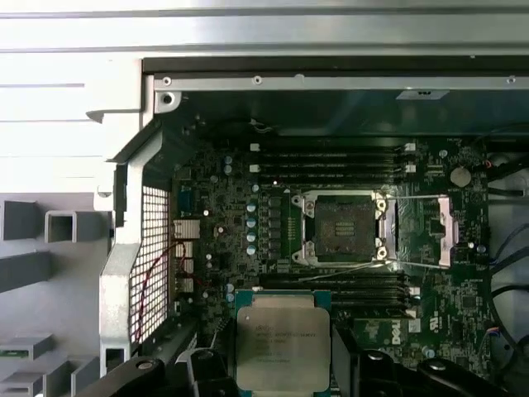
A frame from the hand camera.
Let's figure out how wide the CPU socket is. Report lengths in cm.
8.9

